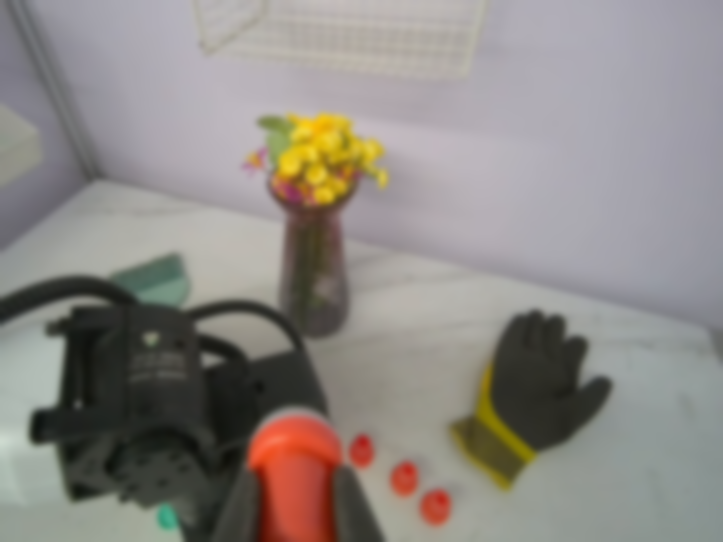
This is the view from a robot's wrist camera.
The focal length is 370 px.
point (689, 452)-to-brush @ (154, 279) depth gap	7.1 centimeters
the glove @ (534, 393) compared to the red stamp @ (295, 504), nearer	the red stamp
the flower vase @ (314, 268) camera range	43.8 centimeters
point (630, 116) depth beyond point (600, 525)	7.0 centimeters
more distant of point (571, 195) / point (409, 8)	point (571, 195)
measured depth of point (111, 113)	65.3 centimeters
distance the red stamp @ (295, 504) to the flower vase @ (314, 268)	36.9 centimeters
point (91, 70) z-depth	60.2 centimeters
